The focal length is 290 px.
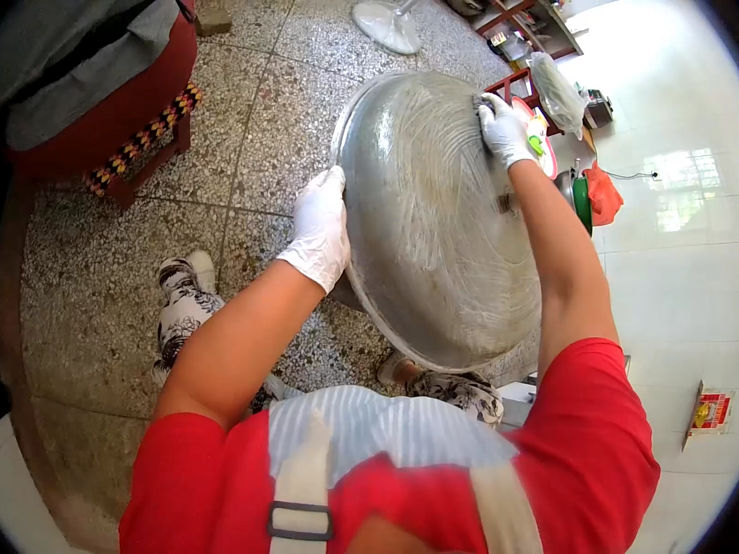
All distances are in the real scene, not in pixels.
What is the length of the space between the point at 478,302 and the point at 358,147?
0.249 m

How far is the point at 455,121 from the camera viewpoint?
35.4cm

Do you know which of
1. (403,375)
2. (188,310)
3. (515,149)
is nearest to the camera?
(188,310)

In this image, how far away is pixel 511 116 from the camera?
338mm

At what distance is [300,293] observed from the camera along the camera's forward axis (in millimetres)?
254

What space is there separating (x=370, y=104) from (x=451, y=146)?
0.392 feet

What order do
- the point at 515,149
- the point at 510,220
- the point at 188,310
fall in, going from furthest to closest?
1. the point at 510,220
2. the point at 515,149
3. the point at 188,310

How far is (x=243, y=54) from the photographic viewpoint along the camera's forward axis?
687mm

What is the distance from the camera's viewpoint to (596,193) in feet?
2.630

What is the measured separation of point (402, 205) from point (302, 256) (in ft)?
0.402

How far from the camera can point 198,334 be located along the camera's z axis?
0.223m

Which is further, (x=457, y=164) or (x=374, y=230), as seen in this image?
(x=457, y=164)

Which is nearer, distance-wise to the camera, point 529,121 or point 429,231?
point 429,231

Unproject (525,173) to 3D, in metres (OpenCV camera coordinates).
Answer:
(0.202, -0.131, 0.308)

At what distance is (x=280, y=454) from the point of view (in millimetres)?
170

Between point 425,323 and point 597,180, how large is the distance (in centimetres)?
103.9

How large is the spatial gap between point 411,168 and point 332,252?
0.136m

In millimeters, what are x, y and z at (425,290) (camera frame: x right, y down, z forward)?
(64, 16, 319)

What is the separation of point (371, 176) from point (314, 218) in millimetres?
84

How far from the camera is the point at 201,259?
0.619 m

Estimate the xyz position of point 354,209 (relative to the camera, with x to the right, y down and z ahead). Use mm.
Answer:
(-17, -75, 312)

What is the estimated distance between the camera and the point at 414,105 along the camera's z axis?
0.318 metres

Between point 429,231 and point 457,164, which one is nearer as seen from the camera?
point 429,231
